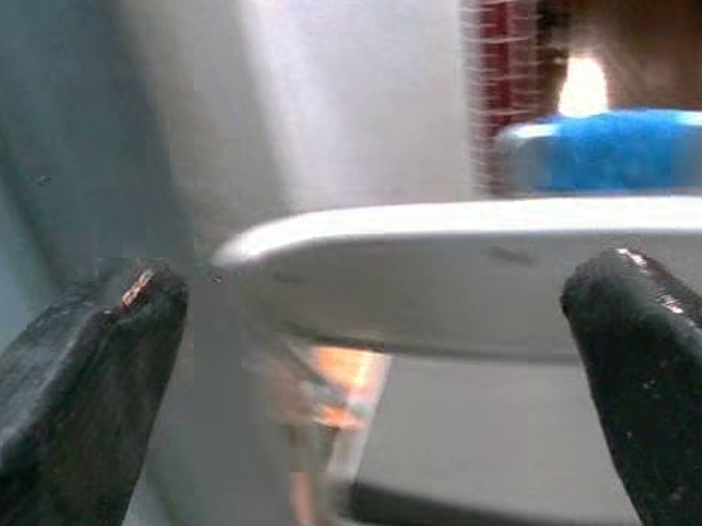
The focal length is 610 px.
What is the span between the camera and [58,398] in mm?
62

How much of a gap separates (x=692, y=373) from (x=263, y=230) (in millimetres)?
282

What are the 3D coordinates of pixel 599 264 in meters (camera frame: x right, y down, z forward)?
(0.040, 0.000, 0.098)

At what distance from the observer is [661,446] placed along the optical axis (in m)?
0.075

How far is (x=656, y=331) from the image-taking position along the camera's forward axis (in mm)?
76

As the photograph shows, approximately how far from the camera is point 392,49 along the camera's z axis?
83.8cm

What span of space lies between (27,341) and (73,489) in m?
0.017

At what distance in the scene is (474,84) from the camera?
84.3 cm

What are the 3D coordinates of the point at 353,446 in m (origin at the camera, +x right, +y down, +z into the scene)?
(0.002, 0.184, 0.605)

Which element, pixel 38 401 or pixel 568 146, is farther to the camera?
pixel 568 146

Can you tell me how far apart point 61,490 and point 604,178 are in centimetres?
64.6

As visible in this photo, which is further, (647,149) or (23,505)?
(647,149)

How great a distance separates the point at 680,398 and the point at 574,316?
1.18 inches

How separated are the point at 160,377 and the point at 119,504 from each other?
0.018 metres

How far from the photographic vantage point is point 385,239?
31.5 centimetres

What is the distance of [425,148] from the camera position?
899mm

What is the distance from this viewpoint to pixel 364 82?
86.6cm

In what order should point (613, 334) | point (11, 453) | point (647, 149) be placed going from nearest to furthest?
point (11, 453), point (613, 334), point (647, 149)

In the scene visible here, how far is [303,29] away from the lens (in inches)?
33.28

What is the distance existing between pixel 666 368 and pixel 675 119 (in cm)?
60.2

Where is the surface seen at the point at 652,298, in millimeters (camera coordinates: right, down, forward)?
(40, 5, 80)

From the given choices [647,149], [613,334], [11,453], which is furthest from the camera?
[647,149]

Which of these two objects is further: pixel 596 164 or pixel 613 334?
pixel 596 164
